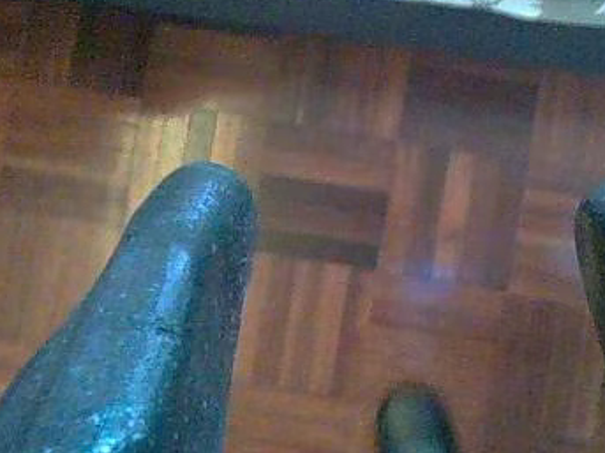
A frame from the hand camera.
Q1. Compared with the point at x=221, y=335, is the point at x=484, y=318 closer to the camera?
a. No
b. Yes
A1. a

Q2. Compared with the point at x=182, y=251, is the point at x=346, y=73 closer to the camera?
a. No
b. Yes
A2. a

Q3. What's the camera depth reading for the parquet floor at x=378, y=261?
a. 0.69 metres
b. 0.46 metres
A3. a

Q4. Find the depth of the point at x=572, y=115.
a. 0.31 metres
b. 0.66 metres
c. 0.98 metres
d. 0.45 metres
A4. b

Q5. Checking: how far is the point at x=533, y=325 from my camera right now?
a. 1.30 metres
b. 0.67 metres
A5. b

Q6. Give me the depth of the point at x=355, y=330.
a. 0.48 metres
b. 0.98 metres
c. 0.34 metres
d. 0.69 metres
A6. d

